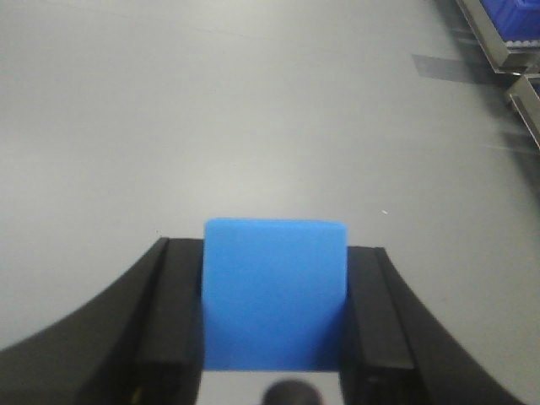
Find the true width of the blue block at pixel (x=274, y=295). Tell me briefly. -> 3.3 centimetres wide.
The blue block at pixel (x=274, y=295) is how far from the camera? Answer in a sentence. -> The camera is 9.6 centimetres from the blue block at pixel (x=274, y=295).
